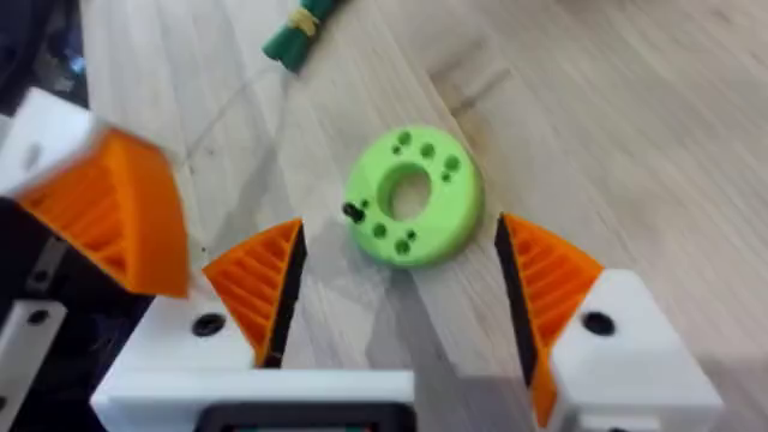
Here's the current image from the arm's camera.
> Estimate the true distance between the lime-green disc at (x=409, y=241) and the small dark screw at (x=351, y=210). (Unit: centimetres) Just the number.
4.2
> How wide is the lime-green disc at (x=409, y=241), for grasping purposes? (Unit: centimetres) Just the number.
8.7
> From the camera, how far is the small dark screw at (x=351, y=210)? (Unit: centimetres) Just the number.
27.3
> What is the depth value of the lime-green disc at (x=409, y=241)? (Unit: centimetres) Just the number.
26.0
